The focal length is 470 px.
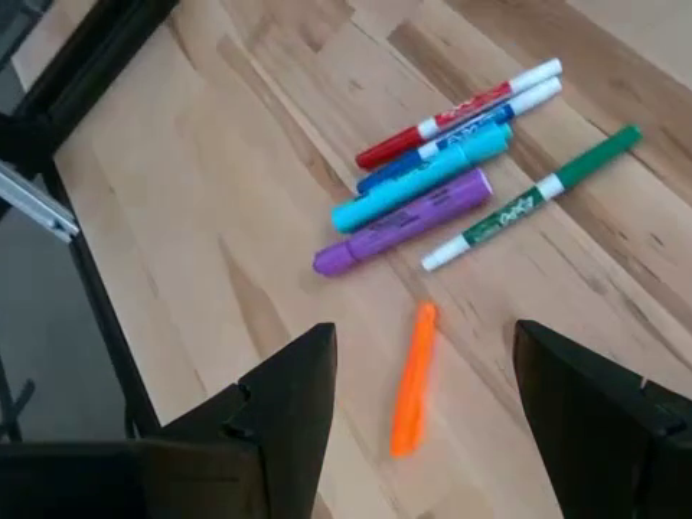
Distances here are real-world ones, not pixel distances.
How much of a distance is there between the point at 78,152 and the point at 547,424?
0.53 m

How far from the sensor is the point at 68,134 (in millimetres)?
507

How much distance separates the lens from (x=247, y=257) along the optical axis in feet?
1.17

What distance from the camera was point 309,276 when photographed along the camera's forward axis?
32.5cm

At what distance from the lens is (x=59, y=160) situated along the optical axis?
20.02 inches

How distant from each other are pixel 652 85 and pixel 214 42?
351 millimetres

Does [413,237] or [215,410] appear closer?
[215,410]

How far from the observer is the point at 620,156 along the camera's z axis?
23.9cm

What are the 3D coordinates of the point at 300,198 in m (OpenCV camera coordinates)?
(-0.032, -0.044, 0.341)

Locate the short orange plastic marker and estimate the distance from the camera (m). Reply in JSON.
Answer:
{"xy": [411, 378], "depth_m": 0.267}

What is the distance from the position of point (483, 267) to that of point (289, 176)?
0.16 meters

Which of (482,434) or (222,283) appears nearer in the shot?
(482,434)

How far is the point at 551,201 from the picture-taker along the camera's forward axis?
0.831 feet

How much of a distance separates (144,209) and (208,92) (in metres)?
0.12

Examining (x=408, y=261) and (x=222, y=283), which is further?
(x=222, y=283)

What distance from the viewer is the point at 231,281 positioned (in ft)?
1.18

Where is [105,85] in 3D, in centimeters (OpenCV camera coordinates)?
(-23.9, -17.4, 48.8)

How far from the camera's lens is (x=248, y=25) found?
0.41m
